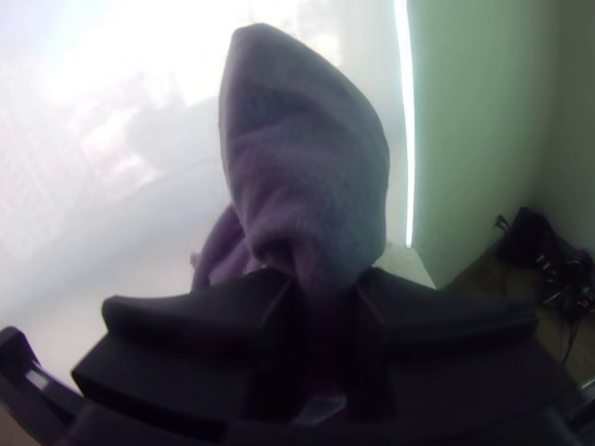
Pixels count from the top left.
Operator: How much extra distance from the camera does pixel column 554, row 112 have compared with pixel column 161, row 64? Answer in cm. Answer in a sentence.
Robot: The extra depth of pixel column 554, row 112 over pixel column 161, row 64 is 50.1 centimetres.
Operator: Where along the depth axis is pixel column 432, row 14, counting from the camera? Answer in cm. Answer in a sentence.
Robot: Along the camera's viewing axis, pixel column 432, row 14 is 37.4 centimetres out.
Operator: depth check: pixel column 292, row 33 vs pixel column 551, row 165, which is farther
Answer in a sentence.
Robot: When pixel column 292, row 33 and pixel column 551, row 165 are compared by camera distance, the farther is pixel column 551, row 165.
